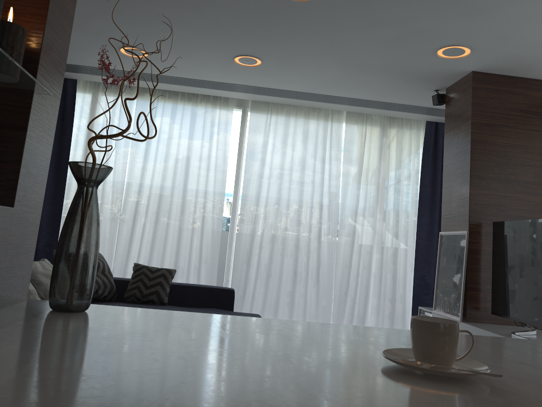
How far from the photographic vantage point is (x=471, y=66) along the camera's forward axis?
4.01 metres

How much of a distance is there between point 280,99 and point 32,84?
14.7ft

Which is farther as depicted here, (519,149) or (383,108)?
(383,108)

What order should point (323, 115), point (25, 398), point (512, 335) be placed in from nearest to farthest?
point (25, 398), point (512, 335), point (323, 115)

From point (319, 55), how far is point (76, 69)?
2582 mm

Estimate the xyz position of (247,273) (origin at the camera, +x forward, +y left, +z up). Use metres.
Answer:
(5.40, 0.25, -0.75)

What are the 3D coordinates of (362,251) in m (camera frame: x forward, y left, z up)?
(5.63, -1.04, -0.53)

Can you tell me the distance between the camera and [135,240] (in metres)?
5.41

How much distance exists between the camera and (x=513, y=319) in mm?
3561

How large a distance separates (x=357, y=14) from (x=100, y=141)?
3320 mm

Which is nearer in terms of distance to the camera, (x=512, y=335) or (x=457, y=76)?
(x=512, y=335)

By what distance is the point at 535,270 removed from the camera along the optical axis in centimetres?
335

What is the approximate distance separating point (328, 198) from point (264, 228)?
793 mm

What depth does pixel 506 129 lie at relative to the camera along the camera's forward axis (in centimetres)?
408

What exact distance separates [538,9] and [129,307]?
10.0 feet

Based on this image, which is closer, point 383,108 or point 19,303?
point 19,303

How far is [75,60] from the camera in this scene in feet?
15.5

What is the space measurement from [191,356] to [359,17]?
119 inches

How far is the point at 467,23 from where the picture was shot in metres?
3.27

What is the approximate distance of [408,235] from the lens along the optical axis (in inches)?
223

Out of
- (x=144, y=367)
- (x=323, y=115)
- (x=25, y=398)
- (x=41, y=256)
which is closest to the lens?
(x=25, y=398)

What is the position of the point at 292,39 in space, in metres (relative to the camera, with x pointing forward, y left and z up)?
(3.79, -0.17, 1.28)

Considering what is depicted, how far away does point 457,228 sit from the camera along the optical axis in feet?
13.6
